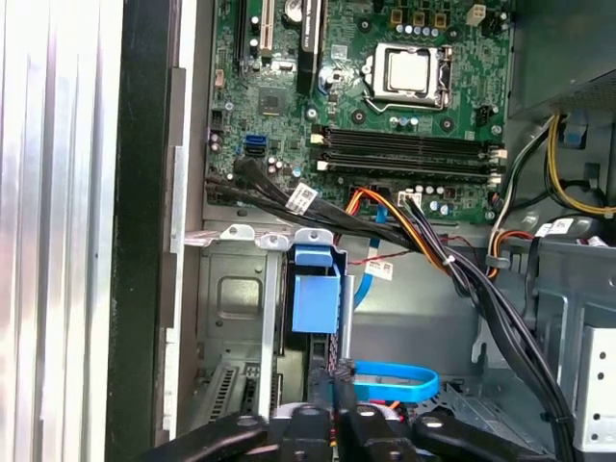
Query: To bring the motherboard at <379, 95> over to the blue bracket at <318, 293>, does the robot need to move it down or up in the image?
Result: Down
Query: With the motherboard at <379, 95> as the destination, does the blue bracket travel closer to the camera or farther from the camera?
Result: Farther
